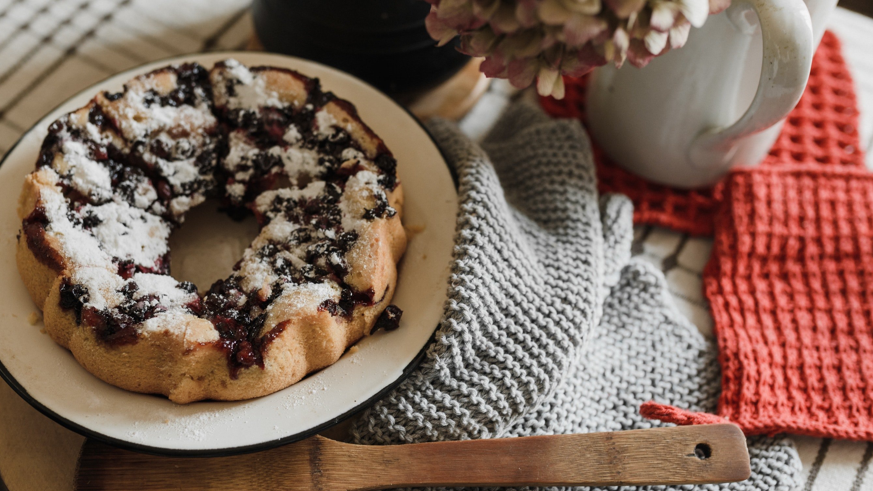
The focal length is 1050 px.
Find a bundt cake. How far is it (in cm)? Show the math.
Position in the image: (240, 169)
Opposite edges: (17, 248), (398, 217)
Size in the image = √((398 − 17)² + (248 − 217)²) = 382 px
Actual size ≈ 18.6 cm
Depth = focal length × actual size / size in the image = 1050 × 18.6 / 382 = 51.1 cm
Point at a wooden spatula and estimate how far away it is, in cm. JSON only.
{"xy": [343, 469], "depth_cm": 48.1}
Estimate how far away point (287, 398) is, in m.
0.48
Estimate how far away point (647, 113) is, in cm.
56.6
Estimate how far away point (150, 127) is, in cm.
54.3
